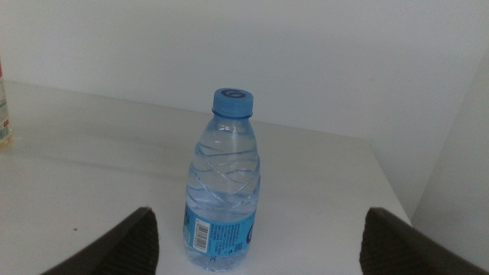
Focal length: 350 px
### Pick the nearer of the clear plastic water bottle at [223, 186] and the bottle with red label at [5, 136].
clear plastic water bottle

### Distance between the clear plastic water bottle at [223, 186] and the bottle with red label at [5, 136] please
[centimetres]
35.4

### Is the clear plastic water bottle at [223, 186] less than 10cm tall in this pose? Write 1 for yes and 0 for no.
0

